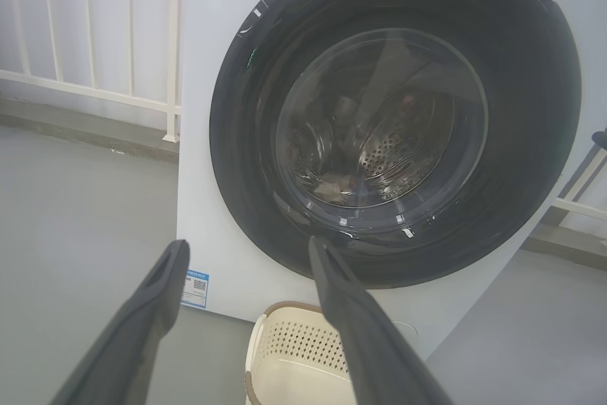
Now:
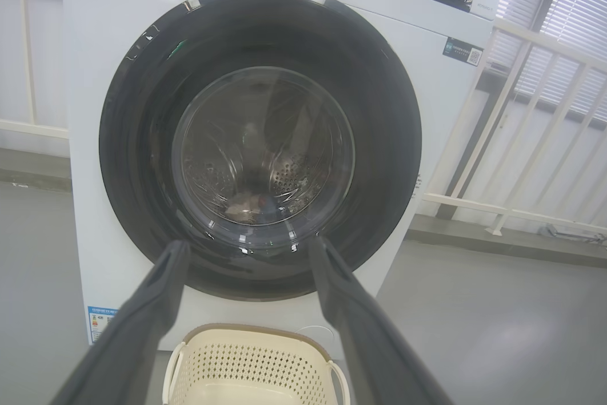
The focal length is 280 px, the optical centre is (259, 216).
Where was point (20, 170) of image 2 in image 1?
[117, 138]
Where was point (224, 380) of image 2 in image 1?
[295, 358]
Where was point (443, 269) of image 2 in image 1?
[545, 282]
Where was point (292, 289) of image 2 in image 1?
[382, 280]
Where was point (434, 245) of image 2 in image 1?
[535, 253]
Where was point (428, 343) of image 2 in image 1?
[520, 361]
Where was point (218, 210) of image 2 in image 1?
[308, 188]
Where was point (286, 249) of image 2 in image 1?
[381, 236]
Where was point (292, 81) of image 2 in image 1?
[421, 48]
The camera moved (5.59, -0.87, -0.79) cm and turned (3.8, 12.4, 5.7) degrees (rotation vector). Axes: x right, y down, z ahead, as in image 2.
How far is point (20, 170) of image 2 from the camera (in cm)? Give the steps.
Match in image 1: (117, 138)
Lens distortion: too large to triangulate
Depth by eye ~ 114.9 cm
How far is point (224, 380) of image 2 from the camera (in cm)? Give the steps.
Match in image 1: (295, 358)
Lens distortion: small
Without the rotation = (295, 358) rotated by (-3.8, -12.4, -5.7) degrees = (250, 379)
Parallax in x = 250 - 224 = 26 px
Pixels from centre = 250 - 259 = -9 px
Depth = (focal length * move right - pixels from centre * move ahead) / parallax = (280 * 5.59 - (-9) * (-0.79)) / 26 = (1565.2 - 7.11) / 26 = 1558.09 / 26 = 59.9 cm
